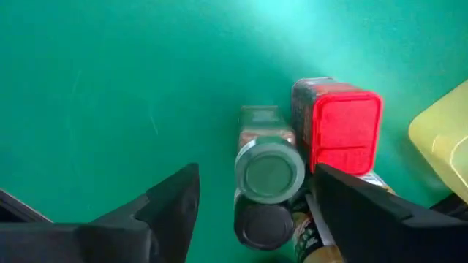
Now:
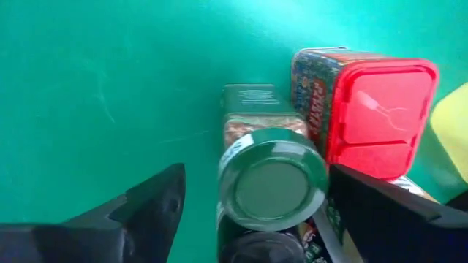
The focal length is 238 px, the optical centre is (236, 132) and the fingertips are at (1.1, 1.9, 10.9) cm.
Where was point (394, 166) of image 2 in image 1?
[360, 165]
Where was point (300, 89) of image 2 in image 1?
[297, 109]
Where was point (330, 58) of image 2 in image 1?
[312, 89]
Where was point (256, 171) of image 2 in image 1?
[257, 162]
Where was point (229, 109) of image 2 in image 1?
[243, 124]
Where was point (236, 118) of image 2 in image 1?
[247, 130]
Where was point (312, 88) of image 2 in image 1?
[304, 109]
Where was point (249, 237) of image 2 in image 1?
[255, 209]
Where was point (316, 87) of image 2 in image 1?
[306, 108]
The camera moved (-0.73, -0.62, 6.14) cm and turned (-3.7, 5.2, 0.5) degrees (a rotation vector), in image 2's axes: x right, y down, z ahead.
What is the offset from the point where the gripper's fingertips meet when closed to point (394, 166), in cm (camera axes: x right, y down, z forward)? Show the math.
Same point in image 1: (360, 165)
Lens distortion: small
Without the rotation = (360, 165) rotated by (3.7, -5.2, -0.5) degrees = (333, 147)
Shift in x = 333 - 394 = -61 px
Pixels from centre = 333 - 236 = 97 px
Depth = (focal length * move right - pixels from centre * move ahead) / shift = (238 * (-0.73) - 97 * 6.14) / (-61) = (-173.74 - 595.58) / (-61) = -769.32 / (-61) = 12.6 cm
Right of the camera = (x - centre x) * depth / focal length = (394 - 236) * 12.6 / 238 = 8.4 cm
Down from the camera = (y - centre y) * depth / focal length = (166 - 132) * 12.6 / 238 = 1.8 cm
From the fingertips = (right, down, depth) - fingertips = (8.4, 1.8, 12.6) - (1.1, 1.9, 10.9) = (7.3, -0.1, 1.7) cm
Between the fingers? no
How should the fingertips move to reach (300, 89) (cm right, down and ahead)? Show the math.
Same point in image 1: (297, 109)
Lens distortion: small
Without the rotation = (297, 109) rotated by (3.7, -5.2, -0.5) degrees = (275, 94)
Shift in x = 275 - 300 = -25 px
Pixels from centre = 275 - 236 = 39 px
Depth = (focal length * move right - pixels from centre * move ahead) / shift = (238 * (-0.73) - 39 * 6.14) / (-25) = (-173.74 - 239.46) / (-25) = -413.2 / (-25) = 16.5 cm
Right of the camera = (x - centre x) * depth / focal length = (300 - 236) * 16.5 / 238 = 4.4 cm
Down from the camera = (y - centre y) * depth / focal length = (89 - 132) * 16.5 / 238 = -3.0 cm
From the fingertips = (right, down, depth) - fingertips = (4.4, -3.0, 16.5) - (1.1, 1.9, 10.9) = (3.3, -4.9, 5.6) cm
Between the fingers? no
